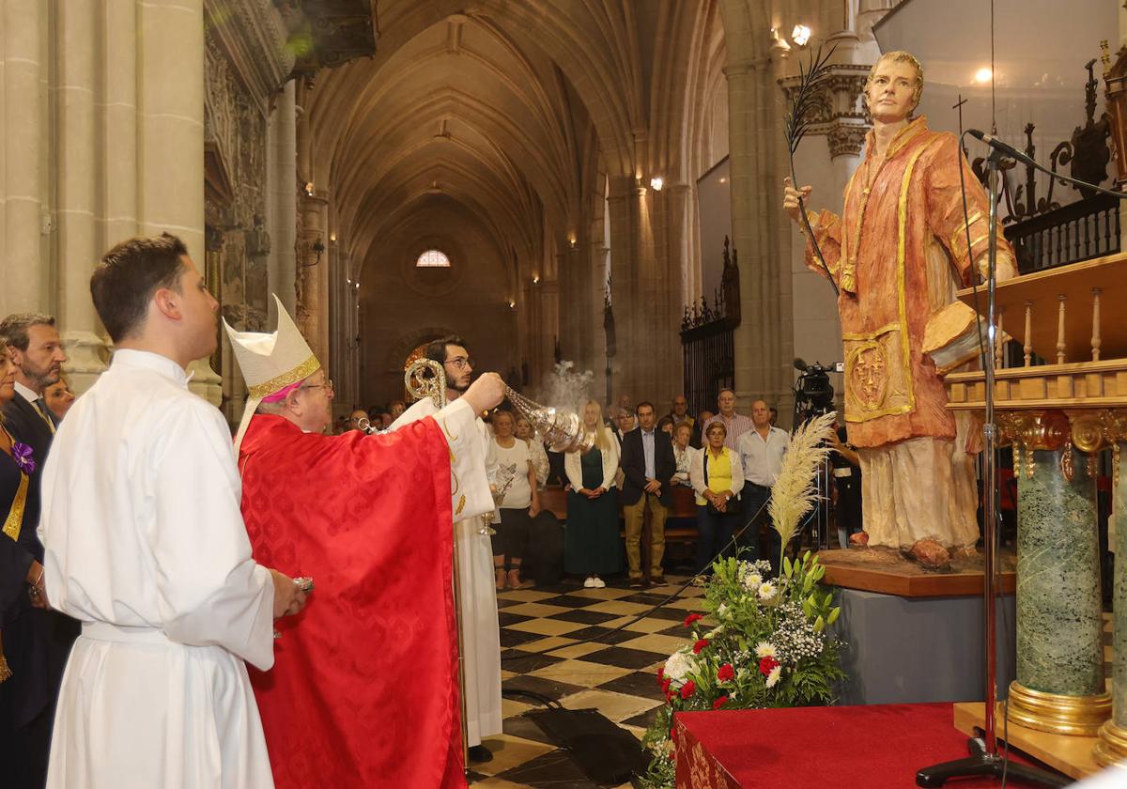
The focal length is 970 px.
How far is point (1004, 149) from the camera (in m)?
2.252
